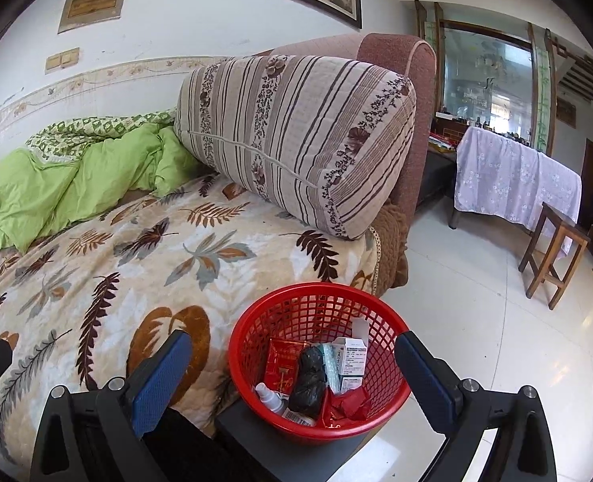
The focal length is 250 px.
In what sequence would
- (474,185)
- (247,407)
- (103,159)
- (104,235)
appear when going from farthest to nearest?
(474,185), (103,159), (104,235), (247,407)

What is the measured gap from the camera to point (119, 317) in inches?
10.17

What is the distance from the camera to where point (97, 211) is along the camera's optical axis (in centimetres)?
58.7

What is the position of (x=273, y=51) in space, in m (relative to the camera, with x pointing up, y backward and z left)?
(0.779, -0.775, 0.090)

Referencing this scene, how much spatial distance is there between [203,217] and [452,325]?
0.957m

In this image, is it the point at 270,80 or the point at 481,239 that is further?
the point at 481,239

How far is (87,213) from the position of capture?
56.2 cm

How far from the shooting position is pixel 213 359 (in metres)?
0.257

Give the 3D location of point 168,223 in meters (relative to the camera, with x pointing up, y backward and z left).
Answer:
(0.047, -0.520, 0.299)

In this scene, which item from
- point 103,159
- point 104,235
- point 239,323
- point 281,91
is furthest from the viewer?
point 103,159

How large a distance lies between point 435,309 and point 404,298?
145mm

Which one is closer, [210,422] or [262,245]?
[210,422]

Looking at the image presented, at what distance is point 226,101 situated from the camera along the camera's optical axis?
54.7 cm

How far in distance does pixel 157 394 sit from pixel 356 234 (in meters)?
0.418

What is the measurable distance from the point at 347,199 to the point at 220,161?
1.512ft

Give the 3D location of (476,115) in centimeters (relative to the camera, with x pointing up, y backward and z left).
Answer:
(163.7, -216.2, -226.2)

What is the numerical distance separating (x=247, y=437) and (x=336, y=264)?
1.047 ft

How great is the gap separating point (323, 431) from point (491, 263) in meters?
1.548

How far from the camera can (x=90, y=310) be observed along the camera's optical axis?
0.258m

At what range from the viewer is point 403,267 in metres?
0.597

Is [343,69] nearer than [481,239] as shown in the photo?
Yes

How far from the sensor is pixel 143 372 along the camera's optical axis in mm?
66

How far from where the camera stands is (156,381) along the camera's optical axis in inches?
2.60
